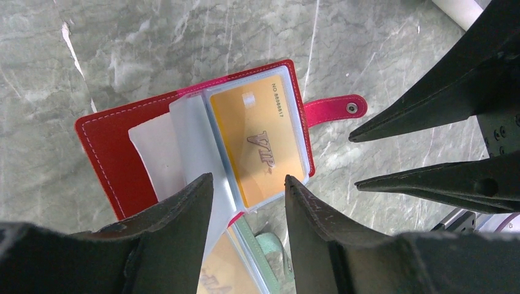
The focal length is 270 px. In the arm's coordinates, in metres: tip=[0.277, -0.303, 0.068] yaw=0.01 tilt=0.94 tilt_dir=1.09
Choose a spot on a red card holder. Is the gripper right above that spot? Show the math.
Red card holder: at (103, 127)
Where the gripper would land: (219, 168)
Offset right in the image ≈ -0.069 m
Offset up in the image ≈ 0.029 m
Image right, in the arm's axes = (cos(yaw), sin(yaw)) = (cos(0.01), sin(0.01)) = (1.000, 0.010)
Image up, in the arm's axes = (-sin(yaw), cos(yaw)) = (-0.010, 1.000)
Move = offset right · image right + offset up · image up = -0.069 · (1.000, 0.010) + 0.029 · (-0.010, 1.000) = (-0.069, 0.028) m
New position = tip + move = (0.277, -0.303) + (-0.069, 0.028) = (0.208, -0.275) m
Distance to move = √((-0.069)² + 0.028²) = 0.074 m
Lined up (within 0.02 m)? 0.074 ≥ 0.02, so no
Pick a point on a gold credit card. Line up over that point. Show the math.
Gold credit card: at (249, 106)
Where the gripper would land: (219, 168)
Offset right in the image ≈ 0.019 m
Offset up in the image ≈ 0.043 m
Image right, in the arm's axes = (cos(yaw), sin(yaw)) = (cos(0.01), sin(0.01)) = (1.000, 0.010)
Image up, in the arm's axes = (-sin(yaw), cos(yaw)) = (-0.010, 1.000)
Move = offset right · image right + offset up · image up = 0.019 · (1.000, 0.010) + 0.043 · (-0.010, 1.000) = (0.019, 0.043) m
New position = tip + move = (0.277, -0.303) + (0.019, 0.043) = (0.296, -0.260) m
Distance to move = √(0.019² + 0.043²) = 0.047 m
Lined up before moving (within 0.02 m)? 0.047 ≥ 0.02, so no
